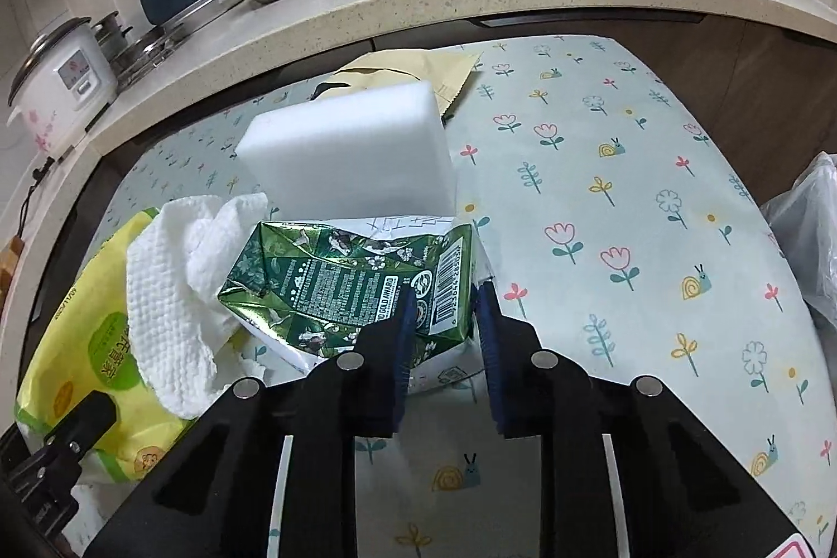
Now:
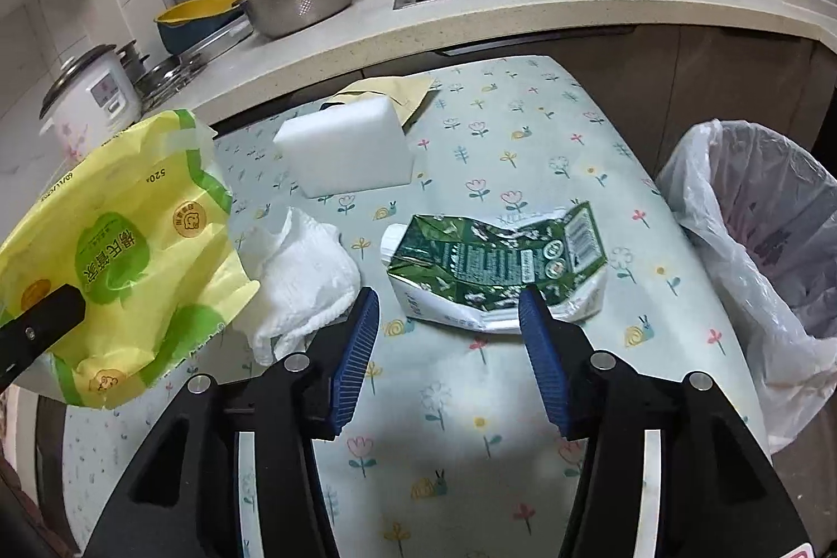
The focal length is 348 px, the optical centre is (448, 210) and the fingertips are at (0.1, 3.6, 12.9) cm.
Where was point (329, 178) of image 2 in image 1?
[327, 206]
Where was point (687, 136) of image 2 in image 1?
[812, 181]
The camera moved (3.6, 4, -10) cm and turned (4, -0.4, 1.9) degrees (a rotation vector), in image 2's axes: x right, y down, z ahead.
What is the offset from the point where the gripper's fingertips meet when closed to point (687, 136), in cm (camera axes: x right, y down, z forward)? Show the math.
Same point in image 1: (812, 181)
Lens distortion: too large to triangulate
Depth by eye ≈ 21.6 cm
Right of the camera ≈ 18.4 cm
Down from the camera ≈ -5.7 cm
Offset = (right, down, depth) - fingertips = (18.4, -5.7, 21.6) - (0.1, 3.6, 12.9) = (18.3, -9.3, 8.7) cm
Would the fingertips close on that exact spot? no
